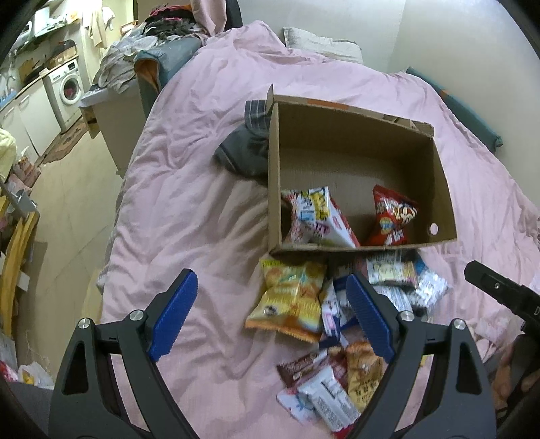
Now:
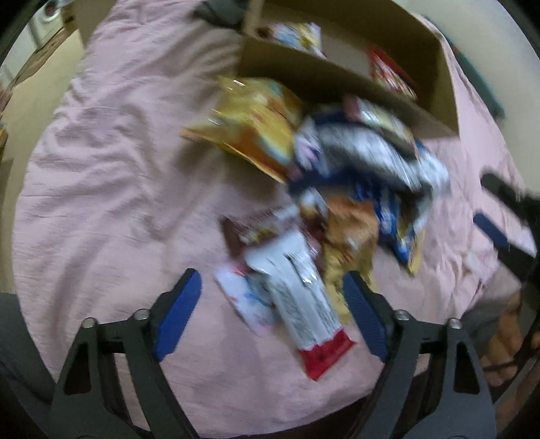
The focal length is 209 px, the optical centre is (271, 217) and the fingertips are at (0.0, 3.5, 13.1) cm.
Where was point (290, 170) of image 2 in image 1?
[319, 334]
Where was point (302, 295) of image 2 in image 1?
[333, 403]
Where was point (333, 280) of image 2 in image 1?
[354, 389]
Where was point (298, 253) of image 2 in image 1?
[330, 381]
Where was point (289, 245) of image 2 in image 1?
[323, 376]
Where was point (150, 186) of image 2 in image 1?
[223, 347]
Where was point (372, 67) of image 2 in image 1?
[376, 206]
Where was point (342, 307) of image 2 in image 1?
[360, 403]
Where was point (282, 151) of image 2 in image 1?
[313, 323]
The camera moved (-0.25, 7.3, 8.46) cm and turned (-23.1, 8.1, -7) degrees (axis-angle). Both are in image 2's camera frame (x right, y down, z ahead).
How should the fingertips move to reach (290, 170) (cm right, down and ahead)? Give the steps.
Same point in image 1: (319, 334)
Lens distortion: too large to triangulate
Depth by eye: about 14.3 cm
Right of the camera = (x - centre x) * depth / focal length = (290 - 271) * 14.3 / 209 = 1.3 cm
Down from the camera = (y - centre y) * depth / focal length = (170 - 217) * 14.3 / 209 = -3.2 cm
Offset = (right, down, depth) - fingertips = (1.3, -3.2, 14.3) - (0.0, 3.5, 13.1) = (1.3, -6.7, 1.2) cm
If I closed now, would that point be between the fingertips? no
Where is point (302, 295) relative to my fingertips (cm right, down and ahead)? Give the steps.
Same point in image 1: (333, 403)
Lens distortion: too large to triangulate
Depth by eye: about 13.2 cm
Right of the camera: about 2.1 cm
Down from the camera: about 5.3 cm
Offset = (right, down, depth) - fingertips = (2.1, 5.3, 13.2) - (0.0, 3.5, 13.1) = (2.1, 1.8, 0.1) cm
If I closed now, would that point be between the fingertips? maybe
